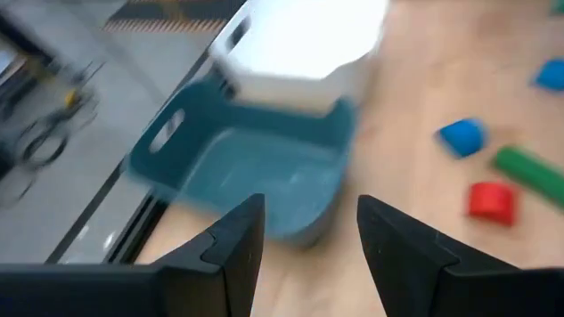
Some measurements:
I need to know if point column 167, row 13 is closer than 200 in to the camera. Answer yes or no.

yes

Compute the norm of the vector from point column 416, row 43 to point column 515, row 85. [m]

0.14 m or so.

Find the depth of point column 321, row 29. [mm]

Somewhere near 419 mm.

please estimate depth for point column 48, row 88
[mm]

Around 2373 mm.

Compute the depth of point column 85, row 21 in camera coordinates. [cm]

Estimated at 303 cm.

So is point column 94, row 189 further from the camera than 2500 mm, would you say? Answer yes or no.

no

